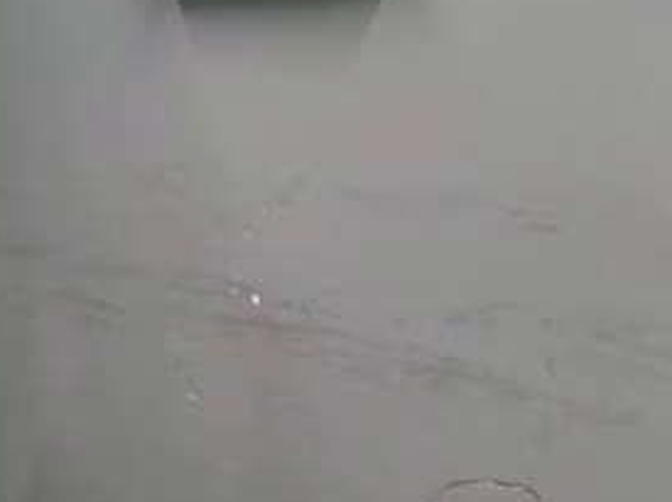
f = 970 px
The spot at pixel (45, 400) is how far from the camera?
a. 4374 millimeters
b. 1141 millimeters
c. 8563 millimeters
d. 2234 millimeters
b.
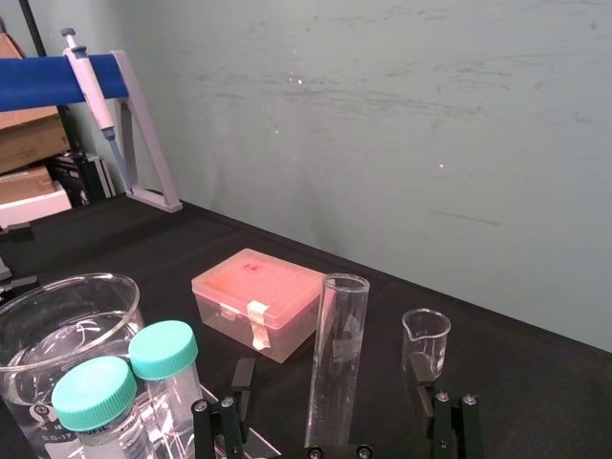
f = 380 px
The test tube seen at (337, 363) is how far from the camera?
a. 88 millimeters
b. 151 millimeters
b.
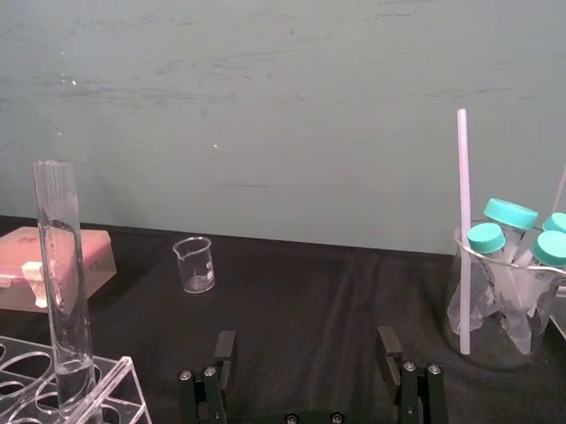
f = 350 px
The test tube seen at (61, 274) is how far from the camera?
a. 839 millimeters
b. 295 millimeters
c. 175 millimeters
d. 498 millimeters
c.
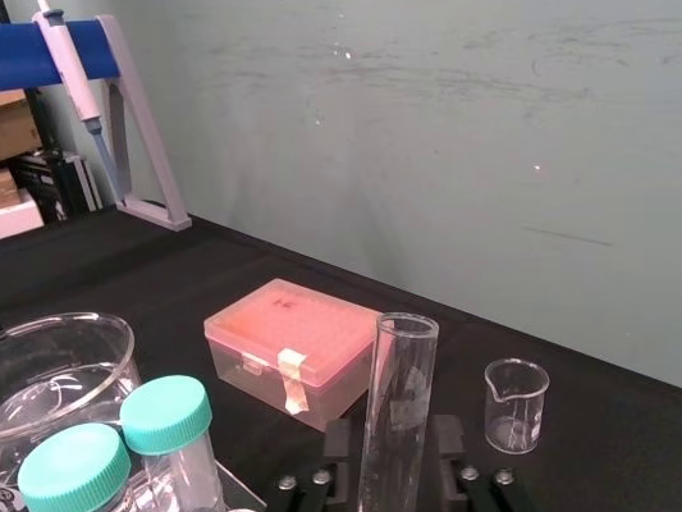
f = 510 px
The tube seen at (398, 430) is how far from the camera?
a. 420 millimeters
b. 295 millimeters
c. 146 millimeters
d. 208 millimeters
c.
